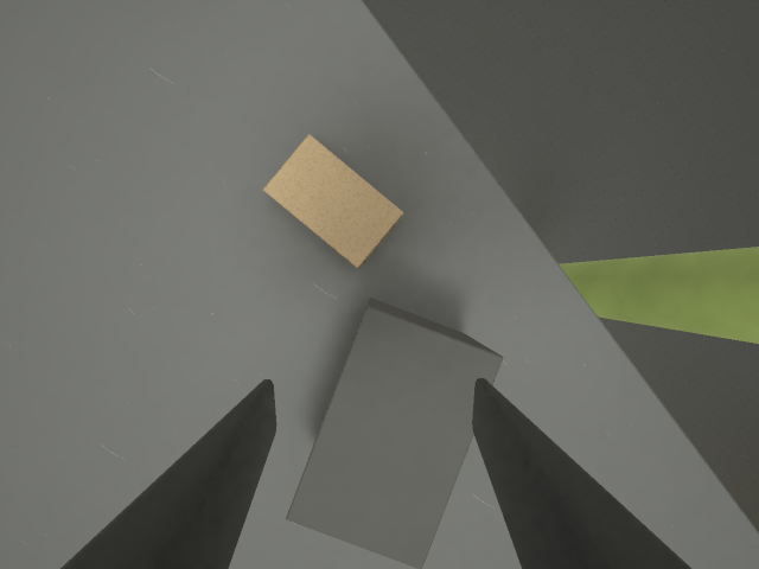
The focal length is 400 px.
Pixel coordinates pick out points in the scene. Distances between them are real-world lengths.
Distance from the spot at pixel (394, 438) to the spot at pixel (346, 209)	14.8 centimeters
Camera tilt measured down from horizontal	89 degrees
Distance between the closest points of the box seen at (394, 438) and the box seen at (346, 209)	2.2 centimeters
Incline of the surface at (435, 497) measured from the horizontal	0 degrees
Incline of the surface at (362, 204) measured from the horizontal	0 degrees
